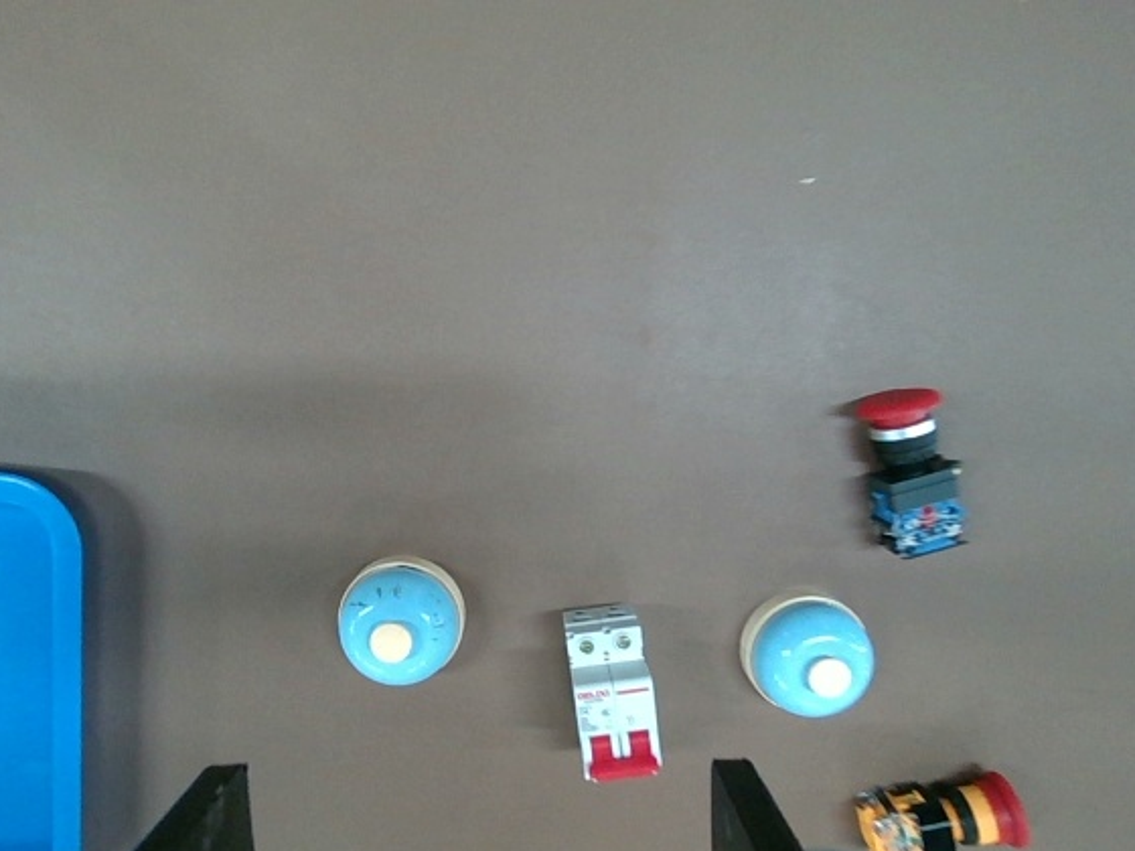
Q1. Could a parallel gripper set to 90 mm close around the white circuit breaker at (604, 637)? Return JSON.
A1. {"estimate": true}

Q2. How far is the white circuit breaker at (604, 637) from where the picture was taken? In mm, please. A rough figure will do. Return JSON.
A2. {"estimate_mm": 371}

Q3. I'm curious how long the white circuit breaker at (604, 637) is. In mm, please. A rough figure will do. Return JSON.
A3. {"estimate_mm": 83}

